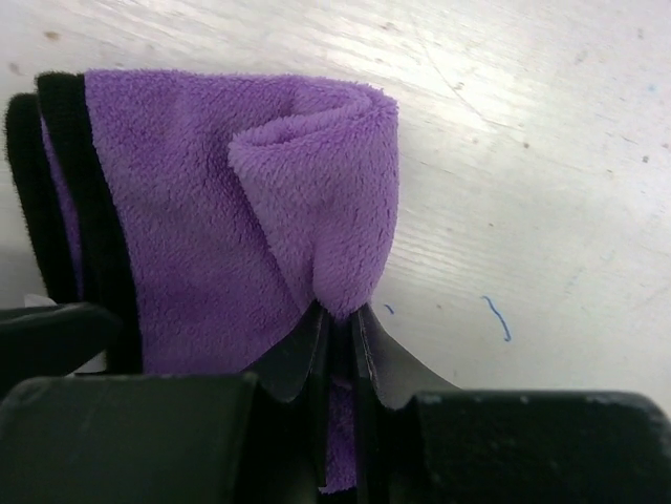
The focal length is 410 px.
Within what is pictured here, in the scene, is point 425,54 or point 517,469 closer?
point 517,469

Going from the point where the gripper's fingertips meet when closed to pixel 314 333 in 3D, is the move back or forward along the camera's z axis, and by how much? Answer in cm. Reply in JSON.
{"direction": "back", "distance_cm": 4.3}

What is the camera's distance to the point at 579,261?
15.8cm

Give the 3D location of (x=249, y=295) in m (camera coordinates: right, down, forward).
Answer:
(-0.033, 0.013, 0.142)

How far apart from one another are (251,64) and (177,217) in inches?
2.09

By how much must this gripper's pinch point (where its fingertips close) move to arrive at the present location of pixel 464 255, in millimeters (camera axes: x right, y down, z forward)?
(47, -19, 5)

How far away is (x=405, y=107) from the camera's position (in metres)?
0.136

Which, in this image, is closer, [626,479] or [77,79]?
[626,479]

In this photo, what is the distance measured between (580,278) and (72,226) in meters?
0.181

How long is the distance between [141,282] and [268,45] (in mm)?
86

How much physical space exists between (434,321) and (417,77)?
0.089m

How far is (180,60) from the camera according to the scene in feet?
0.415

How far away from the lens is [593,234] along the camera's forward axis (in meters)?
0.155

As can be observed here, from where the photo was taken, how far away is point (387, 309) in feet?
0.522

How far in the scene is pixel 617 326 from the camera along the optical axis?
169 millimetres

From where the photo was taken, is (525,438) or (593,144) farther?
(593,144)

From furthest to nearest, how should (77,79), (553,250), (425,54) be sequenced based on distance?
(553,250) > (425,54) > (77,79)

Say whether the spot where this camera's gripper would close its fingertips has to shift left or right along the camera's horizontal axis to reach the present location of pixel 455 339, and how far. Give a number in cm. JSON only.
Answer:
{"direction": "right", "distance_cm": 4.6}

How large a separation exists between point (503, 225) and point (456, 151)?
0.033 metres

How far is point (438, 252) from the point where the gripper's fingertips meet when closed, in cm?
4.2

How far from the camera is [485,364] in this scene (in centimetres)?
17.1

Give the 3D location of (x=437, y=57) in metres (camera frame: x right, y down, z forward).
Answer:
(0.030, -0.064, 0.131)

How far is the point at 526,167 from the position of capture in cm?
14.5

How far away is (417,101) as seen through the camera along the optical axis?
13.5 cm

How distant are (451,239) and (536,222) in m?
0.032

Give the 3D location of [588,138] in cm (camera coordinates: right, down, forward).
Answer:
(8.6, -4.2, 14.3)

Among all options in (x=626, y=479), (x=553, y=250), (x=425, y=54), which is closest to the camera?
(x=626, y=479)
